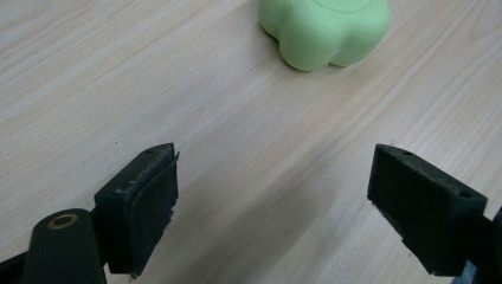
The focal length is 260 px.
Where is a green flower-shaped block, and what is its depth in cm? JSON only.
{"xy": [326, 30], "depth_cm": 11.2}
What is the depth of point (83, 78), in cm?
13.0
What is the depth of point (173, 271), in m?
0.11
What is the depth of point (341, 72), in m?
0.15
